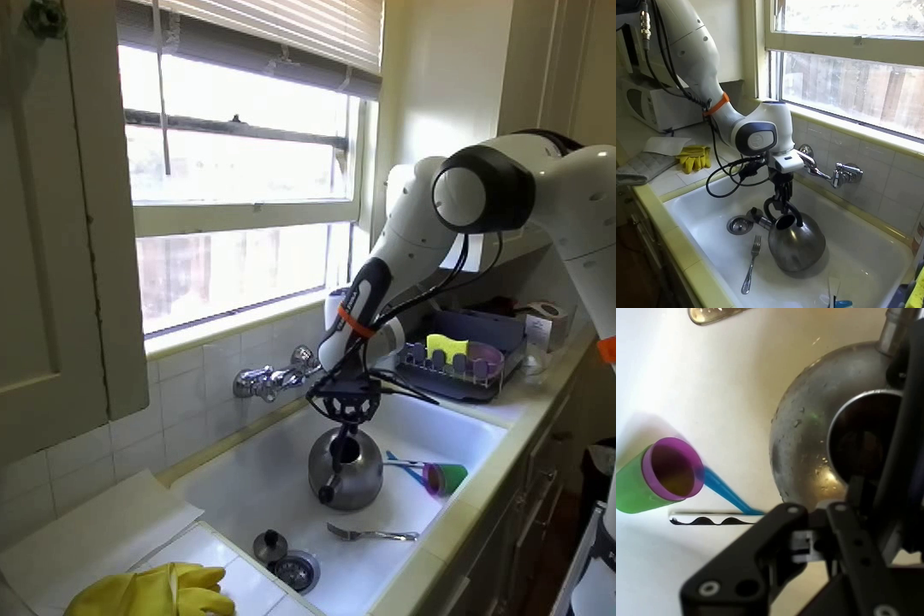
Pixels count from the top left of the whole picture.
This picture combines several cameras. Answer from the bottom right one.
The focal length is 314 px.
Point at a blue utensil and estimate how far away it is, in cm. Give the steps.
Position in the image: (725, 489)
Edges: (704, 474), (754, 515)
Apparent size = sqrt((754 - 704)^2 + (515 - 474)^2) = 65 px
Physical size: about 9.0 cm
Distance from the camera = focal length * physical size / apparent size = 314 * 9.0 / 65 = 43.5 cm
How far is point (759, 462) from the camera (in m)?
0.410
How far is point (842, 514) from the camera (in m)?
0.120
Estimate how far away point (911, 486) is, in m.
0.105
